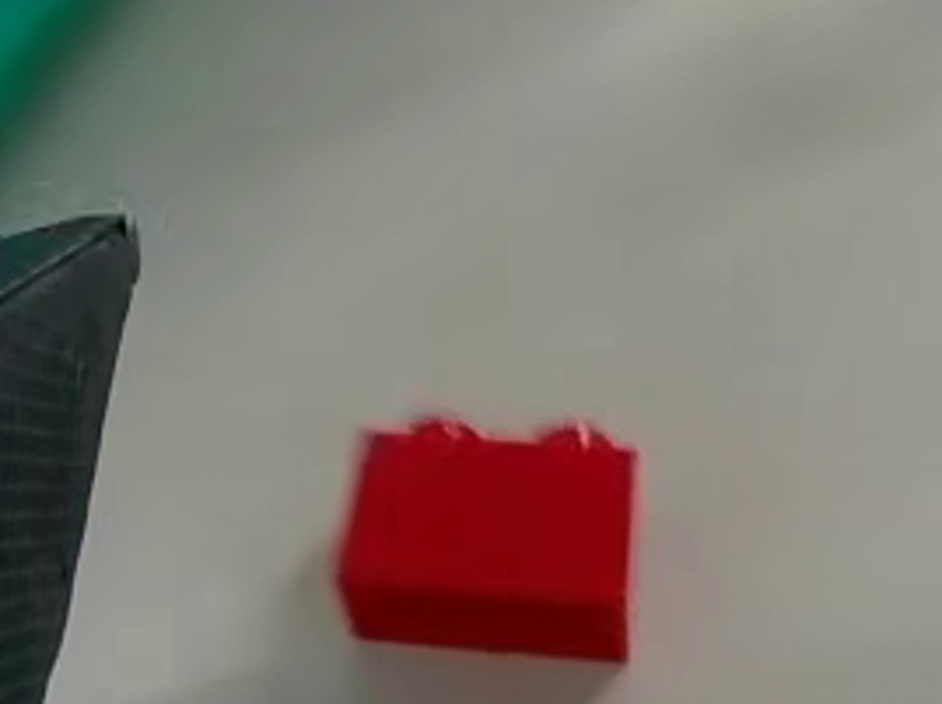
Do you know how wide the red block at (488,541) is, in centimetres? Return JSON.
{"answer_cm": 3.1}
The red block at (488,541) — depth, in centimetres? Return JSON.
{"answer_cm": 14.9}
